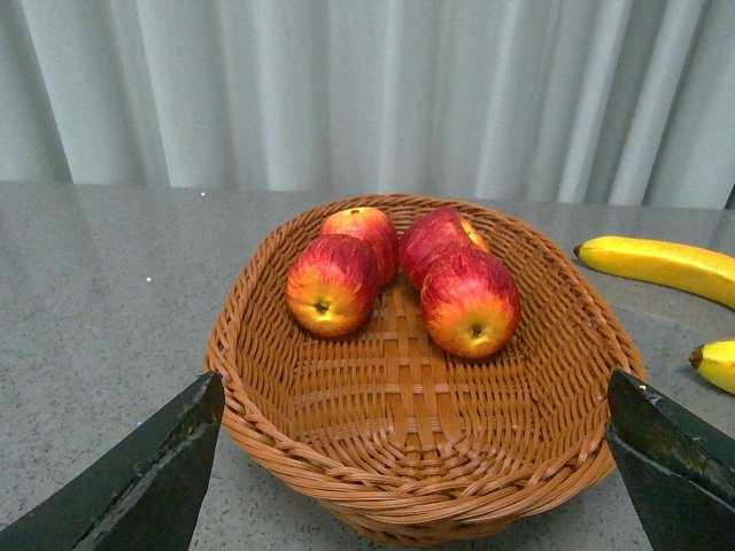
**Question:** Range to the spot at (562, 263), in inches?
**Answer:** The camera is 13 in from the spot at (562, 263).

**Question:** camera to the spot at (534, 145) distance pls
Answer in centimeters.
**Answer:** It's 64 cm away.

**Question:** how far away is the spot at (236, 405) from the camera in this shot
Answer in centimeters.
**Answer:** Close to 20 cm.

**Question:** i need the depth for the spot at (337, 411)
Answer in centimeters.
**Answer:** 27 cm or so.

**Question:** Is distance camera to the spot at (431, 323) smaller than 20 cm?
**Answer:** no

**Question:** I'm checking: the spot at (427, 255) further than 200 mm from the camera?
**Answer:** yes

